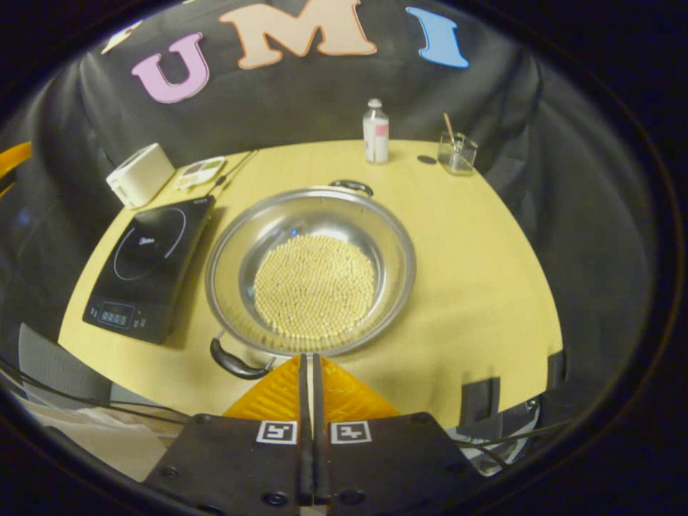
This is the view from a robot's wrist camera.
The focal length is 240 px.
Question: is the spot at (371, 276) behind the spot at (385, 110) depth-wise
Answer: No.

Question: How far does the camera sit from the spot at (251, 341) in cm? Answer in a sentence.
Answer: From the viewpoint of this photo, the spot at (251, 341) is 23.2cm away.

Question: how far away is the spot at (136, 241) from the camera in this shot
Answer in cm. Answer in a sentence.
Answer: Looking through the camera, the spot at (136, 241) is about 34.6cm away.

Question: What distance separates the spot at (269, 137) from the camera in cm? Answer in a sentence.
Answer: From the look of it, the spot at (269, 137) is 60.3cm from the camera.

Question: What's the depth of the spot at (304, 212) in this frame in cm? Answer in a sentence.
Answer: The picture puts the spot at (304, 212) at a depth of 36.5cm.

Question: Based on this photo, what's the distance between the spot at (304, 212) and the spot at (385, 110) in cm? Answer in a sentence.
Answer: The spot at (385, 110) lies at a distance from the spot at (304, 212) of about 48.7cm.

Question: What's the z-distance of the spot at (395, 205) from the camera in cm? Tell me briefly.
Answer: The camera depth at the spot at (395, 205) is 43.8cm.

